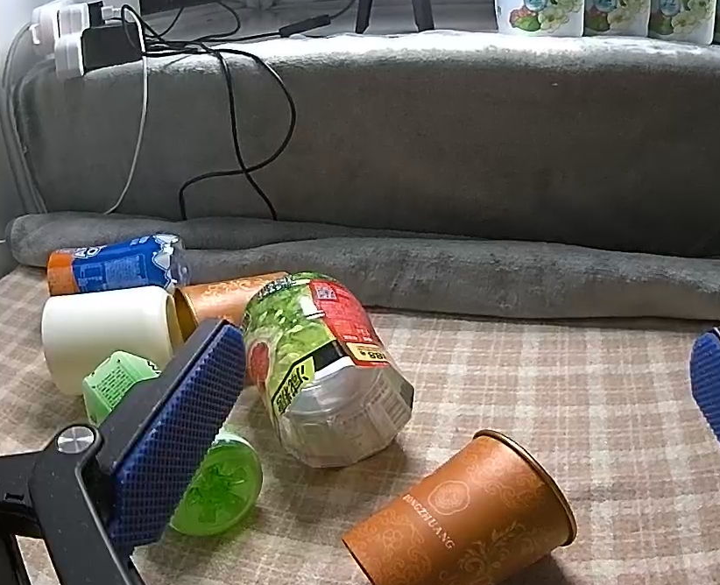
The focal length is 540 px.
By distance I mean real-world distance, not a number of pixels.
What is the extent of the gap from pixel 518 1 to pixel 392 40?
0.134 m

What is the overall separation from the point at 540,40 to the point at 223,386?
36.6 centimetres

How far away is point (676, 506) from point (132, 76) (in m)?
0.534

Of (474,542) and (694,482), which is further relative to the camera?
(694,482)

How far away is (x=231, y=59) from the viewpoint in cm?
41.5

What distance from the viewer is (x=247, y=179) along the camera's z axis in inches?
18.15

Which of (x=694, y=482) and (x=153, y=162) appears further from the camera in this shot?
(x=153, y=162)

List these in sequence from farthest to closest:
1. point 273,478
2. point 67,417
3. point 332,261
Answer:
1. point 332,261
2. point 67,417
3. point 273,478

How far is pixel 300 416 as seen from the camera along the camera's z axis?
273 mm

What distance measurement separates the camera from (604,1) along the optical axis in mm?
399

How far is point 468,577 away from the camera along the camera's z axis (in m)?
0.199

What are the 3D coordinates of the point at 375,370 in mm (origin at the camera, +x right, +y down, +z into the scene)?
(7, 40, 278)

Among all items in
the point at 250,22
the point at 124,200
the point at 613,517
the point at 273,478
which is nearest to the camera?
the point at 613,517

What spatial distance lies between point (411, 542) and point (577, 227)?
29.2 cm

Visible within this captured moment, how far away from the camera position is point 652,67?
1.039 feet

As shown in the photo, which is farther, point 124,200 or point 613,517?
point 124,200

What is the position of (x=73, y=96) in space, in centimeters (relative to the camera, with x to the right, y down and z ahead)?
(-30.9, -18.1, 48.1)

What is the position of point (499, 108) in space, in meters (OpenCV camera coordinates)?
(0.100, -0.133, 0.366)

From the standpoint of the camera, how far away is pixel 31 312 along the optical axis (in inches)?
18.53

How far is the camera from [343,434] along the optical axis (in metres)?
0.292

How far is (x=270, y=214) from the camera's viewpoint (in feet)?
1.560

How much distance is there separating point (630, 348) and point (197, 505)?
0.980ft

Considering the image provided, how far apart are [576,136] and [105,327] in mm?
362
